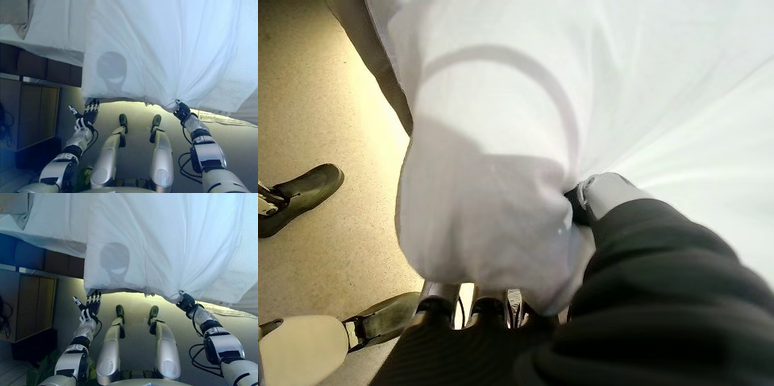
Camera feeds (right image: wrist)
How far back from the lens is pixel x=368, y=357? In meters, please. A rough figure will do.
0.39 m
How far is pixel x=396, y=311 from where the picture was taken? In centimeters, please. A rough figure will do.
38 cm
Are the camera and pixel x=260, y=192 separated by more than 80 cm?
No
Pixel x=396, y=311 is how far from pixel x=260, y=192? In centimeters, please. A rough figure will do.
30 cm
